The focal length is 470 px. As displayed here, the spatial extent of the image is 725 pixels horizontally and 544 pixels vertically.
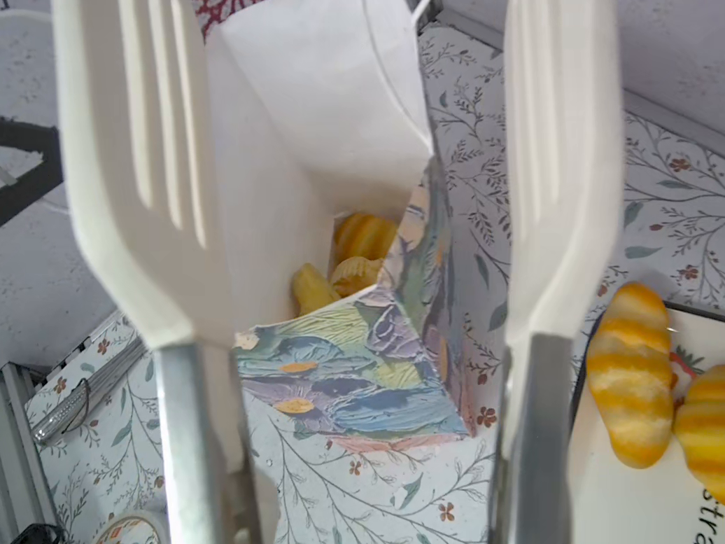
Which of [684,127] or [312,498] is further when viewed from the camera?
[684,127]

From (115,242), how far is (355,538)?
0.394m

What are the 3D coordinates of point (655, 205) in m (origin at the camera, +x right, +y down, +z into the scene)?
(0.279, -0.059, 0.438)

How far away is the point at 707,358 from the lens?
36.5cm

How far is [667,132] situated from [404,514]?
1.414 ft

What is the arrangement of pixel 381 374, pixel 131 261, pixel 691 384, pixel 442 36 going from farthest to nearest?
pixel 442 36, pixel 691 384, pixel 381 374, pixel 131 261

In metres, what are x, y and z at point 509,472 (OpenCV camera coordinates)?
(0.019, 0.024, 0.059)

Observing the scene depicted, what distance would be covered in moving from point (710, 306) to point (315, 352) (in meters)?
0.355

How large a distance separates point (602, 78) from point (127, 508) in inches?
21.50

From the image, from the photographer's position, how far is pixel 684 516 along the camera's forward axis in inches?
12.85

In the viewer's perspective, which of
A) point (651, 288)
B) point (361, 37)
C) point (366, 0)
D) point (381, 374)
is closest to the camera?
point (381, 374)

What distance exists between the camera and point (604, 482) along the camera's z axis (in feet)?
1.150

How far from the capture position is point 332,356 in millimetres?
228

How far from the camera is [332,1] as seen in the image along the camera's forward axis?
0.292m

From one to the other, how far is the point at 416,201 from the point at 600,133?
0.134m

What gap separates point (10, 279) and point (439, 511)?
53.9 cm

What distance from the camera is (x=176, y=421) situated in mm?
62

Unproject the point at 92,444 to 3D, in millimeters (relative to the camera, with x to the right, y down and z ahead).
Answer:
(-294, 177, 520)

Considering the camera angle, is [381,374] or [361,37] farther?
[361,37]

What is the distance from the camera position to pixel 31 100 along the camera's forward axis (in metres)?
0.482

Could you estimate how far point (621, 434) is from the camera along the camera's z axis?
0.338 metres

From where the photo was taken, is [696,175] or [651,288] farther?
[696,175]

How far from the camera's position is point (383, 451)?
0.417m
